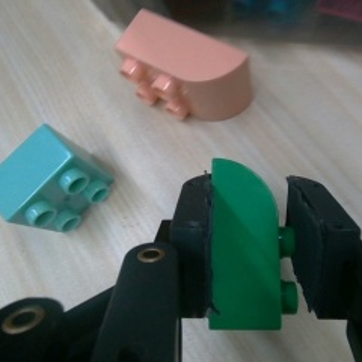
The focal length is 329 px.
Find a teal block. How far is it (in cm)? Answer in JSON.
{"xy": [45, 187], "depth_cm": 11.2}
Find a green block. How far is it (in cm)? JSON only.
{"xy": [244, 249], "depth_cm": 8.9}
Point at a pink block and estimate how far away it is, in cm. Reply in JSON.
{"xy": [186, 67], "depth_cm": 11.5}
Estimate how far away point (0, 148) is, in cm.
15.4
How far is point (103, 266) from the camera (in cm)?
13.1
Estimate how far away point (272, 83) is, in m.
0.144
